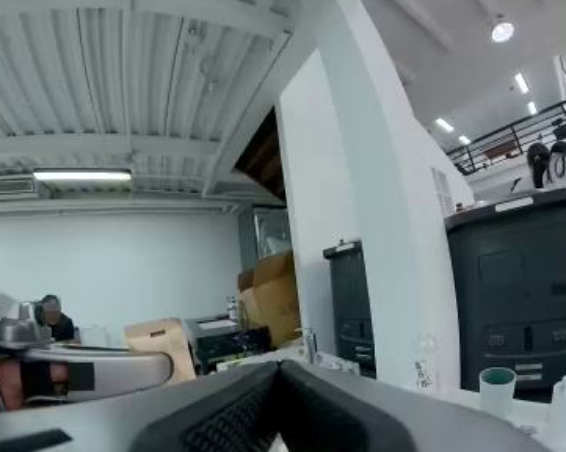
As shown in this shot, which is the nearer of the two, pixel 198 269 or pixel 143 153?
pixel 143 153

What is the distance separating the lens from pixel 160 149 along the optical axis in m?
2.49

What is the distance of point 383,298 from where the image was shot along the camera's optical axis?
707 millimetres

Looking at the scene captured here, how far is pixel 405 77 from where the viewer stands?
4.74 metres

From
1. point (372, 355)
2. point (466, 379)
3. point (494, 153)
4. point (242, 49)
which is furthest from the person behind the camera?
point (494, 153)

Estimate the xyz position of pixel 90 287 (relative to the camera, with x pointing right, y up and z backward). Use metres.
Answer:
(-2.932, -0.880, -2.935)

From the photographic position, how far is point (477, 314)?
66.2cm

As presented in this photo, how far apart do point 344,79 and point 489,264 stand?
0.88 meters

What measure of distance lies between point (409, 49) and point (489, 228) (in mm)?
5524

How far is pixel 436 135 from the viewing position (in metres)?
5.41

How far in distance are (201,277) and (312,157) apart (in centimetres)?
277.0

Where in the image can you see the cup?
[497,391]

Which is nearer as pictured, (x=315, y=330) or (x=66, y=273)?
(x=315, y=330)

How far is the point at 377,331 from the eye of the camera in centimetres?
71.8

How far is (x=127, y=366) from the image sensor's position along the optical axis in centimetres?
12.8

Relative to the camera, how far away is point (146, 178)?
3.25 m

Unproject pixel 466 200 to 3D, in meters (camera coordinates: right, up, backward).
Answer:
(2.679, 0.429, -2.988)

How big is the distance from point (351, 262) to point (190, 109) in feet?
6.92
